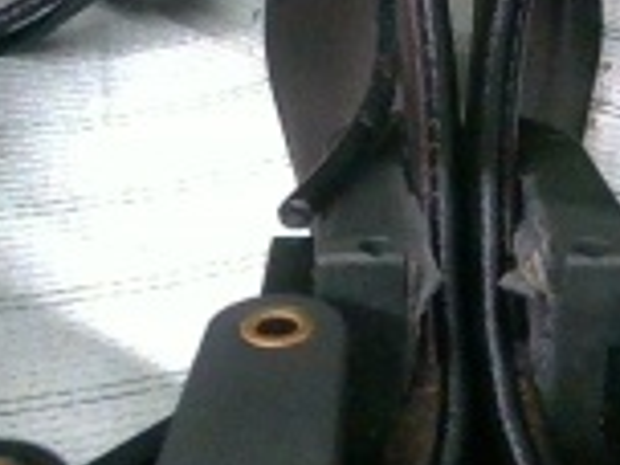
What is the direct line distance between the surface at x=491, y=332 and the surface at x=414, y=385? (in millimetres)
Estimated: 10 millimetres.
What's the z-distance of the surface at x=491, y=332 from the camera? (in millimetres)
90 millimetres or so.
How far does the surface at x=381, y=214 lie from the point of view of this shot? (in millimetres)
About 94 millimetres.
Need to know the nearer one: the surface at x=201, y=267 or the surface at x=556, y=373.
The surface at x=556, y=373 is closer to the camera.
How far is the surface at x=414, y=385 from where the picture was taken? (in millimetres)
The camera is 89 millimetres from the surface at x=414, y=385.
